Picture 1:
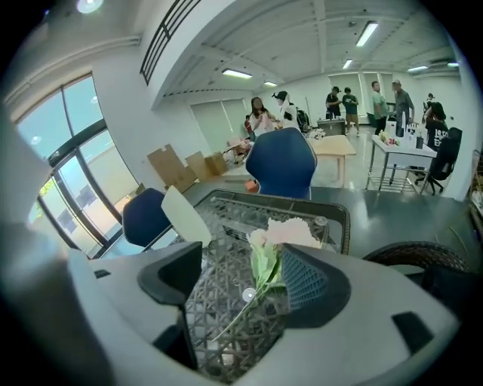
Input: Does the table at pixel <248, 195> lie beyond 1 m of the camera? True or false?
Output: False.
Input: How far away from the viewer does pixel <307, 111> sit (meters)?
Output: Roughly 4.29 m.
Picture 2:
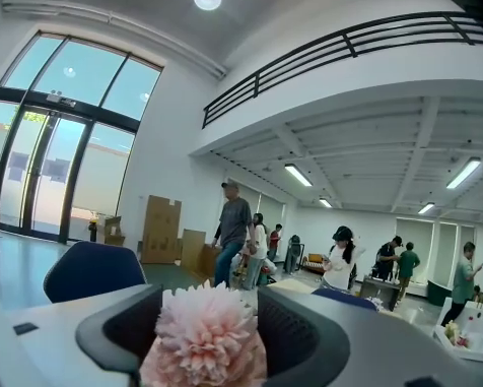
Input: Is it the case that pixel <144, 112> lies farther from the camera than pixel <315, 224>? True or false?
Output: False.
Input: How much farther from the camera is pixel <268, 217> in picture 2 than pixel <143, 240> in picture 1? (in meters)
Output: 5.07 m.
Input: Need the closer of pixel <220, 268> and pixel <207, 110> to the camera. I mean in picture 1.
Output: Pixel <220, 268>.
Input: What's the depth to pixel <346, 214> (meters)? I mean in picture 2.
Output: Roughly 5.33 m.
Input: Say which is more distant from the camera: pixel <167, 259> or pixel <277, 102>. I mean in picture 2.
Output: Pixel <167, 259>.
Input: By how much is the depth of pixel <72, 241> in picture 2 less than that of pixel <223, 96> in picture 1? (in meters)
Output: 2.31 m.
